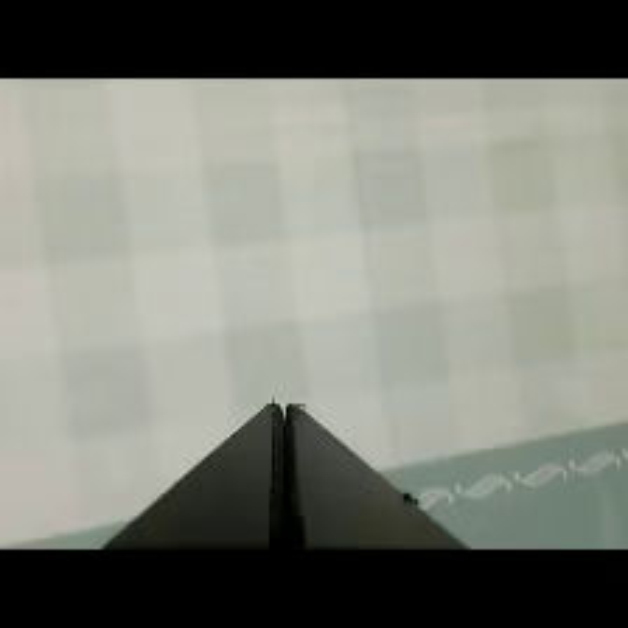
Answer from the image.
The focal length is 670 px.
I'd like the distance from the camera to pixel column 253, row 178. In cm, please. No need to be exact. 33
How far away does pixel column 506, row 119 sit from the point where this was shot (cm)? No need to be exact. 36
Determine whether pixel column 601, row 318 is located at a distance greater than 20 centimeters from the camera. yep
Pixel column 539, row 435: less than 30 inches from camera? yep
